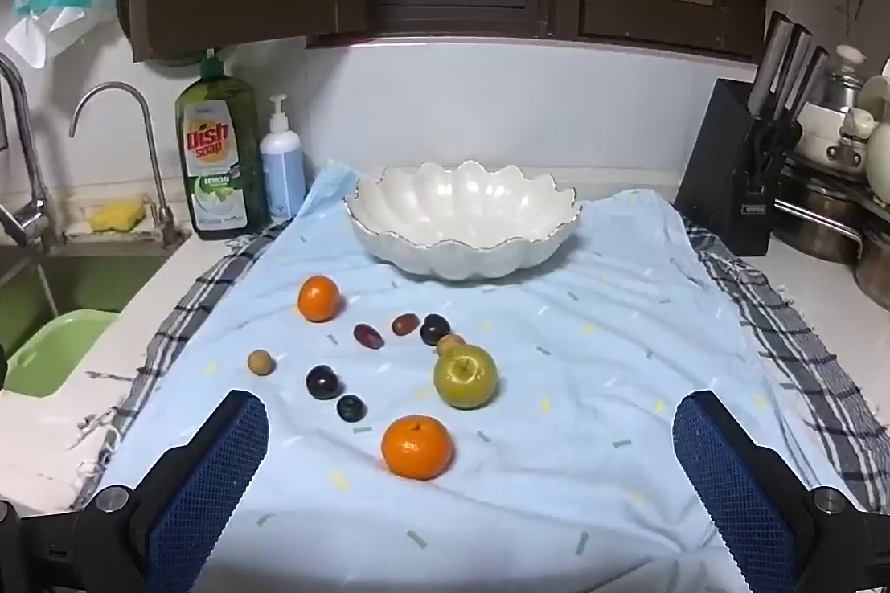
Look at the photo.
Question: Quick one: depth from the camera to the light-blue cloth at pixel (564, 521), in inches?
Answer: 10.5in

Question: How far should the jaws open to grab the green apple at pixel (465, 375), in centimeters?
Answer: 4.8cm

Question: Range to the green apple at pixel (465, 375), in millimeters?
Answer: 355mm

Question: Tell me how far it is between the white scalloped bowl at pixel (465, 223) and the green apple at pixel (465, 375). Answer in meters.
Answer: 0.352m

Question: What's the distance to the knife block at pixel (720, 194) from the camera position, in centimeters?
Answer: 61.8cm

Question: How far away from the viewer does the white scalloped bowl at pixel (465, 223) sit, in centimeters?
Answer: 68.5cm

